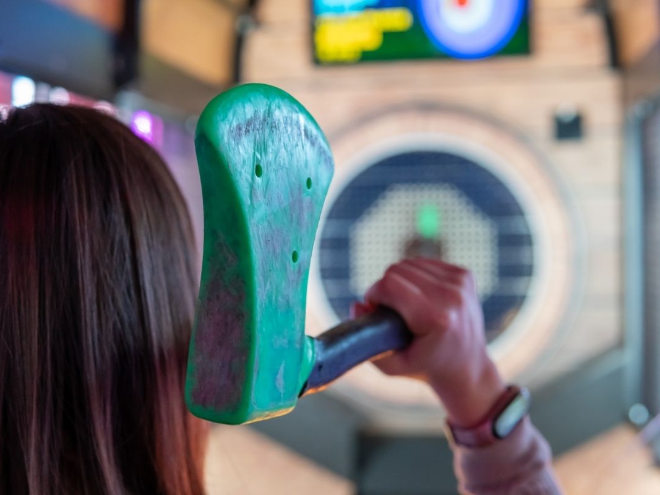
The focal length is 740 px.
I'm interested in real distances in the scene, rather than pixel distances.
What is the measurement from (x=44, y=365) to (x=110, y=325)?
2.1 inches

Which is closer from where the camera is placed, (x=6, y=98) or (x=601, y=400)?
(x=6, y=98)

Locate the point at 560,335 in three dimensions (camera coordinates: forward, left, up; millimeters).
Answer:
(2773, -860, -326)

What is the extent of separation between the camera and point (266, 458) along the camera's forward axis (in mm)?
2717

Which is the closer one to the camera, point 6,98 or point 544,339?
point 6,98

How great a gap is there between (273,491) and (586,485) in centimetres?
107

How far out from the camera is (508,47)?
2801mm

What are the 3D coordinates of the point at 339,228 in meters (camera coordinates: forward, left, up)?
(2.90, -0.04, 0.08)

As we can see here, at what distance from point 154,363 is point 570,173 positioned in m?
2.47

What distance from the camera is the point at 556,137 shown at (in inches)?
109

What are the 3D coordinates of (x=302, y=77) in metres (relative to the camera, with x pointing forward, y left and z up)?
(2.96, 0.11, 0.68)

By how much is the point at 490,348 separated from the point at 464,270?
2166 mm

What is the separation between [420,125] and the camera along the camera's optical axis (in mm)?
2874

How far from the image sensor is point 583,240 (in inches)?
108

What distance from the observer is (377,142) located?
2.89 metres

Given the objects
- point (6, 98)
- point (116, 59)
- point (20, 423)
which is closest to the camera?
point (20, 423)

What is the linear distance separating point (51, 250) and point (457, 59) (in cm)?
252

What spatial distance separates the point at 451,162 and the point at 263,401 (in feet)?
8.33

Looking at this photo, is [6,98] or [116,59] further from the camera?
[116,59]

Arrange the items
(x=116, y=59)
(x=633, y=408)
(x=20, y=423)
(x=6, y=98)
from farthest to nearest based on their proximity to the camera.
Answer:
(x=633, y=408) > (x=116, y=59) > (x=6, y=98) > (x=20, y=423)

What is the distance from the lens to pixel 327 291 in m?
2.93

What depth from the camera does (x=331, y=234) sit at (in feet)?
9.56

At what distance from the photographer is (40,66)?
1.74 metres
